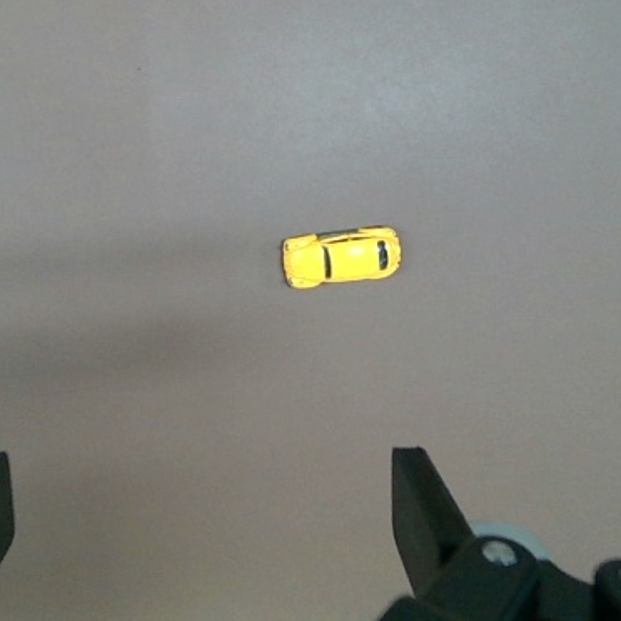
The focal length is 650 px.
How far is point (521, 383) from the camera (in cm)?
61.6
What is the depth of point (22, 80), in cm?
60.0
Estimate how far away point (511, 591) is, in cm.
9.6
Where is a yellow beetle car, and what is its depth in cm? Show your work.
Location: (353, 254)
Edges: (285, 264), (399, 250)
Span in pixels = √((399 - 285)² + (264 - 250)²) = 115 px
Real span ≈ 10.5 cm
Distance = focal length · real span / span in pixels = 650 · 10.5 / 115 = 59.3 cm
